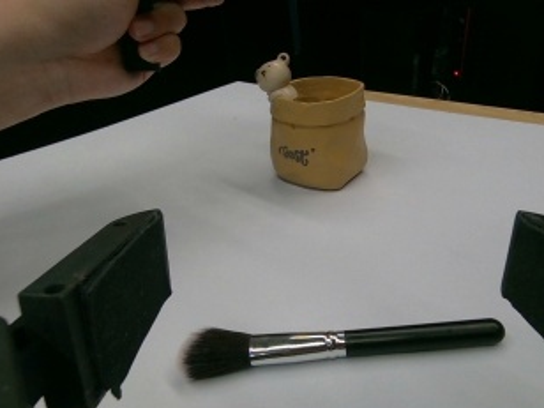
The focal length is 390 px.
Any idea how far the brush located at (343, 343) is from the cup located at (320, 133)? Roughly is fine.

It's about 17 cm.

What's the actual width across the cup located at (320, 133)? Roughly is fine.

I'd put it at 8 cm.

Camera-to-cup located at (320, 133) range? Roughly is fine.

30 cm from the camera.

